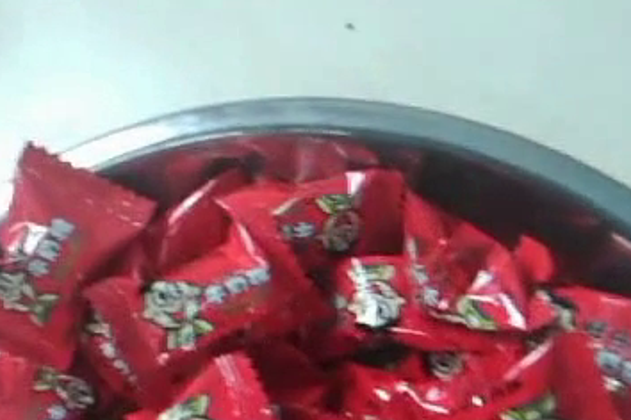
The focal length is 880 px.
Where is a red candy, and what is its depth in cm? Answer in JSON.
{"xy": [72, 221], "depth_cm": 19.3}
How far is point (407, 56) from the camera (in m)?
0.229
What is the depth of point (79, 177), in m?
0.195
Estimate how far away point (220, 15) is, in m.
0.246
